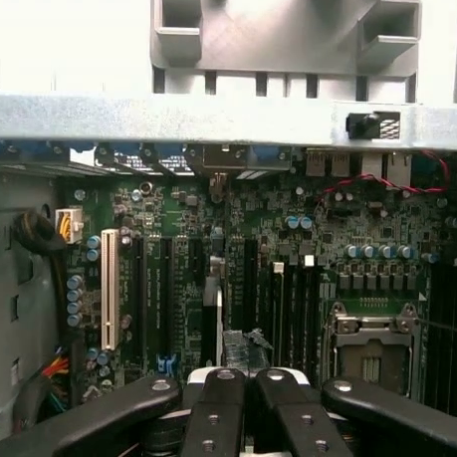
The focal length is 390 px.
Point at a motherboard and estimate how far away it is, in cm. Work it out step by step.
Position in the image: (313, 257)
Endpoints: (69, 275), (430, 275)
Span in pixels = 430 − 69 = 361 px
Real span ≈ 27.2 cm
Distance from the camera = focal length × real span ÷ span in pixels = 390 × 27.2 ÷ 361 = 29.4 cm
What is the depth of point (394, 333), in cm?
29.6
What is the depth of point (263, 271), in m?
0.29
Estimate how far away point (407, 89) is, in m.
0.31
